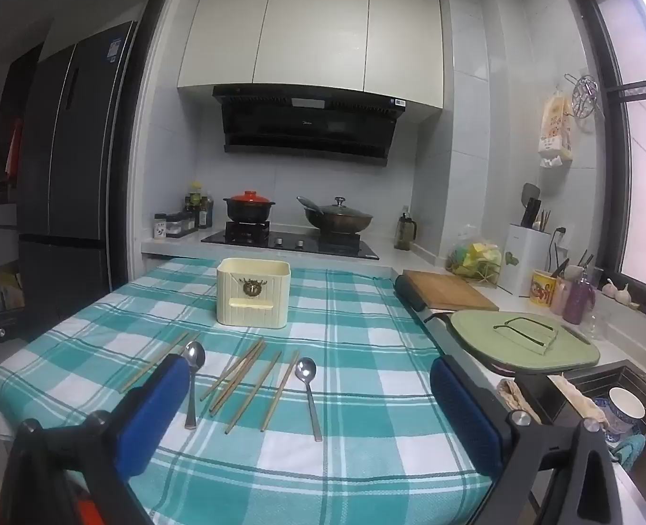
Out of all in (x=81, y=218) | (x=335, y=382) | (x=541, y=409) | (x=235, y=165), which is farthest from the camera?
(x=235, y=165)

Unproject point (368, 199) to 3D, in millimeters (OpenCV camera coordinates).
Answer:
(256, -354, 1595)

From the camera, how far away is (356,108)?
123.1 centimetres

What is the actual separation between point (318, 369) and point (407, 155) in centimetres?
140.4

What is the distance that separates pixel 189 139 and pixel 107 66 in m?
0.64

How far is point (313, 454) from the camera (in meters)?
0.30

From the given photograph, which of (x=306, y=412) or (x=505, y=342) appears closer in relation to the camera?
(x=306, y=412)

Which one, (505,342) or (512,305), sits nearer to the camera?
(505,342)

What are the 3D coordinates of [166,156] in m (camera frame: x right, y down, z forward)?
(-0.714, -0.496, 1.146)

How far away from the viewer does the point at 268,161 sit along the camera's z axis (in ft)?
5.04

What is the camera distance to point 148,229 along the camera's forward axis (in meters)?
1.08

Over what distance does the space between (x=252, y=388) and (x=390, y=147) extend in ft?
4.85

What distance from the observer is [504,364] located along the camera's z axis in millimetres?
407

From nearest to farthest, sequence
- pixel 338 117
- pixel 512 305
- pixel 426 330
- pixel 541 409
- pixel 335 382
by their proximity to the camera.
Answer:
pixel 541 409 → pixel 335 382 → pixel 426 330 → pixel 512 305 → pixel 338 117

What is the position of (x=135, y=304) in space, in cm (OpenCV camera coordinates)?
(-47.0, 10.4, 62.0)

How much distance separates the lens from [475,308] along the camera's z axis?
2.210 ft

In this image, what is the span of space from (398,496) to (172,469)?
256mm

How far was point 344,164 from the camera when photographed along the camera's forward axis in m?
1.55

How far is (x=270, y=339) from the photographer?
578mm

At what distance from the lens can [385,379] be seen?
48.2cm

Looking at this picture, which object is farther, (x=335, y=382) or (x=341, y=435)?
(x=335, y=382)

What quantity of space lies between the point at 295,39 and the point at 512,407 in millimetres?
1474

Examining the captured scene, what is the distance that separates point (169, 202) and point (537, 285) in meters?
1.59
